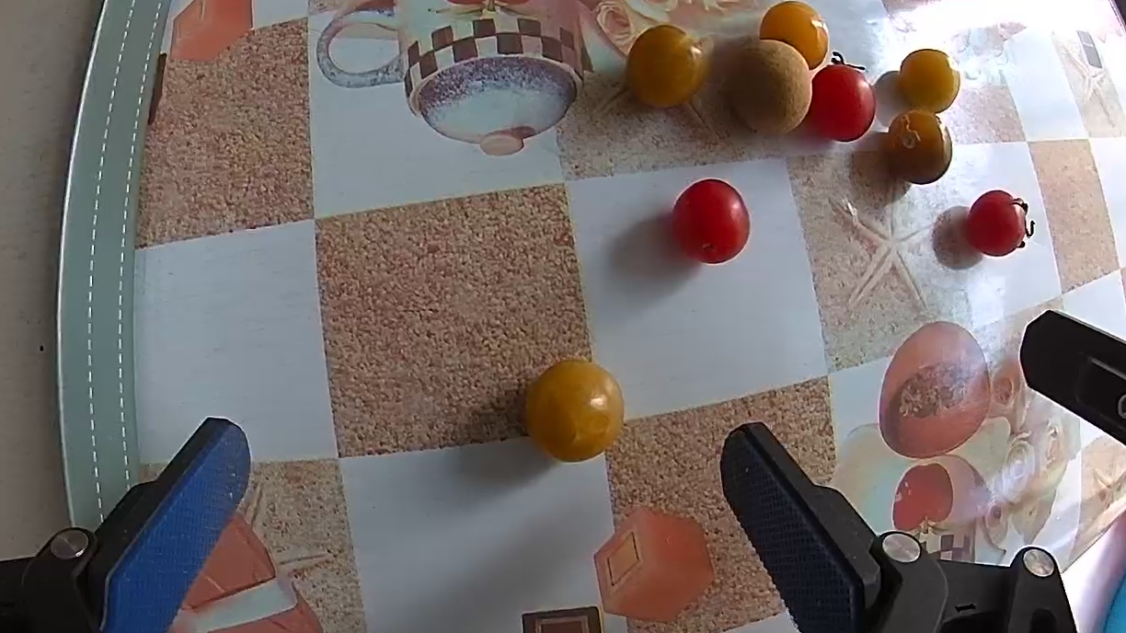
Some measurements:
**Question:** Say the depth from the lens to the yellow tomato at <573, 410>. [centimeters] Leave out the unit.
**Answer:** 11.7

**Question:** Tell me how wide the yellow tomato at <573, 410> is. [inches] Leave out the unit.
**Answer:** 0.9

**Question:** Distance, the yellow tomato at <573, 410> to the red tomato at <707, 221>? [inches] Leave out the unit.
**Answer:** 2.1

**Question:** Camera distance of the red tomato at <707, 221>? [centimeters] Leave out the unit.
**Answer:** 12.5

